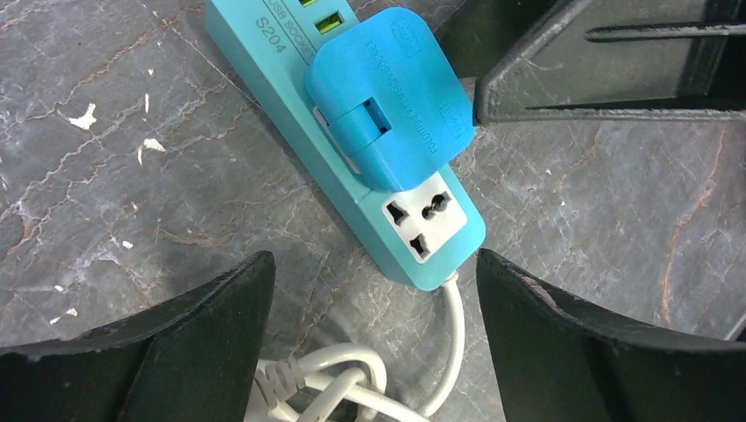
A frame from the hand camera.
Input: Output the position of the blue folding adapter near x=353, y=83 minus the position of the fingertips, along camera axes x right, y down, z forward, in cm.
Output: [-0.8, -6.7, -0.6]
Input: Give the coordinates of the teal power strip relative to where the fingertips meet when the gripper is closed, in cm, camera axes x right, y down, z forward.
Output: [-4.0, -8.7, -0.3]
